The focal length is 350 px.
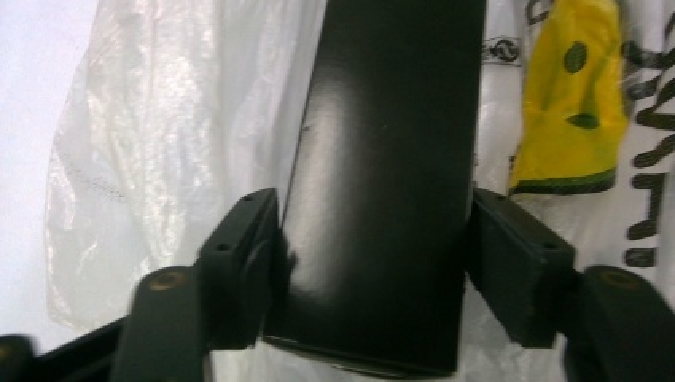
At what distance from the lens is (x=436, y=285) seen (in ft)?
0.26

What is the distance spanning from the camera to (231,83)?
0.16m

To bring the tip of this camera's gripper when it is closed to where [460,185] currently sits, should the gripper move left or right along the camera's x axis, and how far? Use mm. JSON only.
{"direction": "right", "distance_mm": 21}

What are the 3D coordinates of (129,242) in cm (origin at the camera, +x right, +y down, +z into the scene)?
(-8.9, 2.2, 14.7)

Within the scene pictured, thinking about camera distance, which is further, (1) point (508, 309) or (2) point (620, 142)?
(2) point (620, 142)

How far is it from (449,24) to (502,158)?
2.95 inches

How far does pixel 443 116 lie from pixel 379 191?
2.5 centimetres

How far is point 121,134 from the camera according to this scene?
0.517 feet

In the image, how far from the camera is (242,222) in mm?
77

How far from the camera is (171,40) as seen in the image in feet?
0.54

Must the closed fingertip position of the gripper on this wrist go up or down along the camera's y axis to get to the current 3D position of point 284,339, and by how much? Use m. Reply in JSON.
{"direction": "down", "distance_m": 0.026}

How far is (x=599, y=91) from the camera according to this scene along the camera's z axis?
12.8 centimetres

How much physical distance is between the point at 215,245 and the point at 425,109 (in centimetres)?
5.9

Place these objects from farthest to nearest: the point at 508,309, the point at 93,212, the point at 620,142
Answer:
the point at 93,212
the point at 620,142
the point at 508,309

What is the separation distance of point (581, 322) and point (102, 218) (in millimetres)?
172

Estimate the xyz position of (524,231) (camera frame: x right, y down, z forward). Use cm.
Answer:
(3.9, 0.8, 7.2)

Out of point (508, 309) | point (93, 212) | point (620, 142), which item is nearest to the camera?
point (508, 309)

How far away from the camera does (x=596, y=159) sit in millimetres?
128

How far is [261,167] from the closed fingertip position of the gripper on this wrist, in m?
0.06

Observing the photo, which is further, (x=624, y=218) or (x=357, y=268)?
(x=624, y=218)

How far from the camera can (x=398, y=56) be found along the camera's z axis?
90 millimetres

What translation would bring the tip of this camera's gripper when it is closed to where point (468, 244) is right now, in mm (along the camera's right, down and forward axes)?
(25, 7, -22)

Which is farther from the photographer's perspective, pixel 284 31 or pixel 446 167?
pixel 284 31

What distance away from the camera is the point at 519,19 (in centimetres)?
15.4

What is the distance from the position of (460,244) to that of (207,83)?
13.3 centimetres

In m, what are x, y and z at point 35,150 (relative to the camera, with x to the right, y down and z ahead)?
(-0.140, -0.019, 0.159)

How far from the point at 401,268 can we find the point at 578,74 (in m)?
0.11
